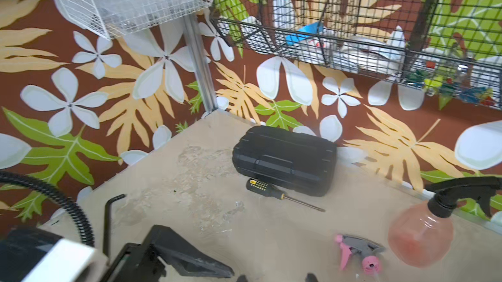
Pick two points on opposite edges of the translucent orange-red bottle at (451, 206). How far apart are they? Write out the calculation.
Physical size ≈ 19.4 cm
Edges: (396, 255), (486, 176)
Size in pixels = √((486 - 396)² + (255 - 176)²) = 120 px
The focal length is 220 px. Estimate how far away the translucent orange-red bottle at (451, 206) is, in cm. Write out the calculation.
Depth = focal length × physical size / size in pixels = 220 × 19.4 / 120 = 35.6 cm
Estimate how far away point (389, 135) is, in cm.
50.0
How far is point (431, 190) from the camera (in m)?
0.314
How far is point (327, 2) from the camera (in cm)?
39.2
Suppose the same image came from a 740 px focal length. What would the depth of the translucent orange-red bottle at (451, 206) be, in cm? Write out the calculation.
Depth = focal length × physical size / size in pixels = 740 × 19.4 / 120 = 119.6 cm
